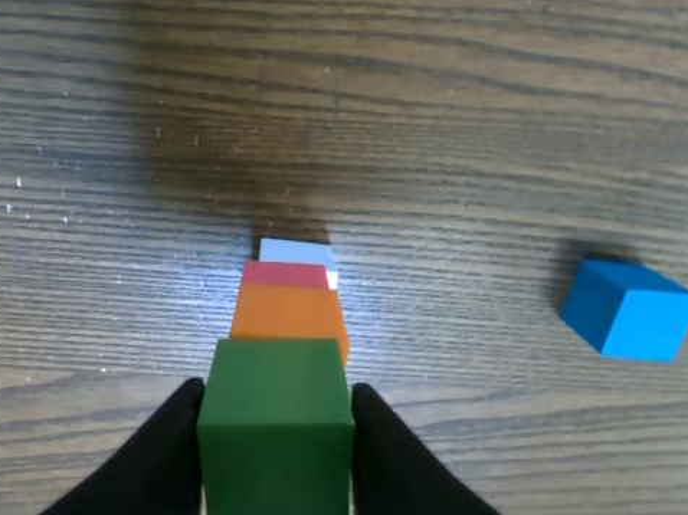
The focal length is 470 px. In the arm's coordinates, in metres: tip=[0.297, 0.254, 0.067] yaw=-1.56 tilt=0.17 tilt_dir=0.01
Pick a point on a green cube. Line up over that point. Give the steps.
Green cube: pixel (275, 397)
Spot straight below the gripper: (277, 405)
Gap right in the image ≈ -0.001 m
Gap up in the image ≈ 0.010 m
Image right, in the arm's axes = (cos(yaw), sin(yaw)) = (cos(-1.56), sin(-1.56)) = (0.011, -1.000)
Image up, in the arm's axes = (-sin(yaw), cos(yaw)) = (1.000, 0.011)
Move = gap right × image right + gap up × image up = -0.001 × (0.011, -1.000) + 0.010 × (1.000, 0.011) = (0.010, 0.001) m
Goal = tip + move = (0.297, 0.254) + (0.010, 0.001) = (0.307, 0.255) m
Length of the move = √(0.010² + 0.001²) = 0.010 m
Lined up to begin with (within 0.02 m)? 0.010 < 0.02, so yes
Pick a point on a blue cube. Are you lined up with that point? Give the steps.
Blue cube: pixel (628, 304)
Spot straight below the gripper: (277, 405)
Gap right in the image ≈ 0.115 m
Gap up in the image ≈ 0.000 m
Image right, in the arm's axes = (cos(yaw), sin(yaw)) = (cos(-1.56), sin(-1.56)) = (0.011, -1.000)
Image up, in the arm's axes = (-sin(yaw), cos(yaw)) = (1.000, 0.011)
Move = gap right × image right + gap up × image up = 0.115 × (0.011, -1.000) + 0.000 × (1.000, 0.011) = (0.001, -0.115) m
Goal = tip + move = (0.297, 0.254) + (0.001, -0.115) = (0.298, 0.139) m
Length of the move = √(0.001² + (-0.115)²) = 0.115 m
Lined up (within 0.02 m)? 0.115 ≥ 0.02, so no
